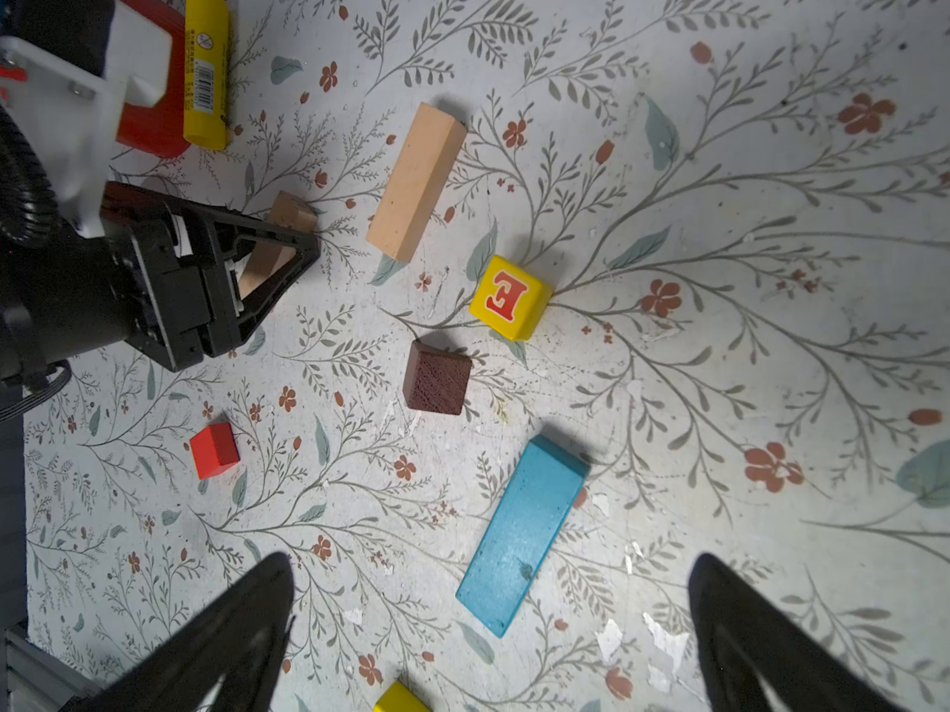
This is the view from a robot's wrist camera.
Move the jaws to point at the yellow marker seen at (x=198, y=132): how far each way, in centimeters? Number only. Use signs: + is left and down. +20.5, -8.8
Move the jaws to point at the yellow cube seen at (x=510, y=300): how far each way, in centimeters? Number only. Use signs: + is left and down. -1.0, -2.3
Is the red cube seen at (x=213, y=443) beyond where the jaws end up after a 12cm advance along their pointing direction? Yep
how far ahead of the gripper tips is the yellow cube seen at (x=510, y=300) along its axis
Give it in centimeters. Number only. 11.3
How far should you strafe to line up with the red cube seen at (x=213, y=443), in centimeters? Number only. Use signs: + is left. +19.8
